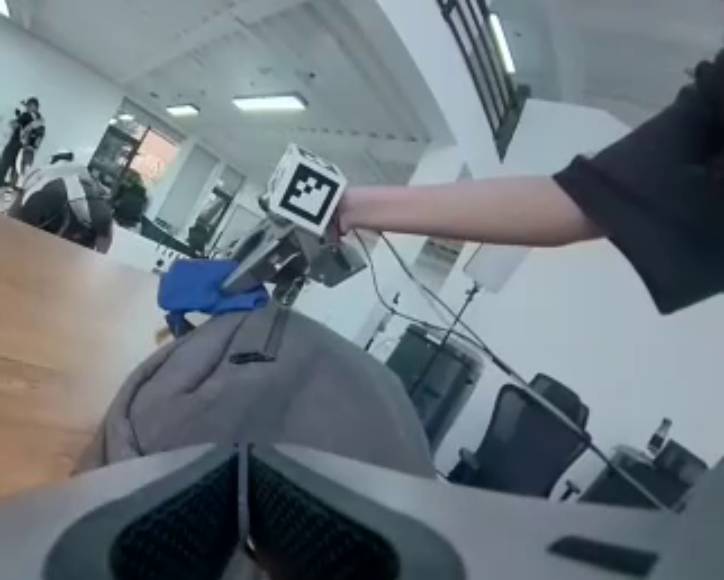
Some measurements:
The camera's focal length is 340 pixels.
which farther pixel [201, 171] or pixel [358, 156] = pixel [201, 171]
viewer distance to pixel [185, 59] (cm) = 310
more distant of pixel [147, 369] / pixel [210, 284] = pixel [210, 284]
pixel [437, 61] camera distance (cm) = 208
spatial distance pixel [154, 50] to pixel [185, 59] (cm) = 54
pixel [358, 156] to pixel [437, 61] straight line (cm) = 190
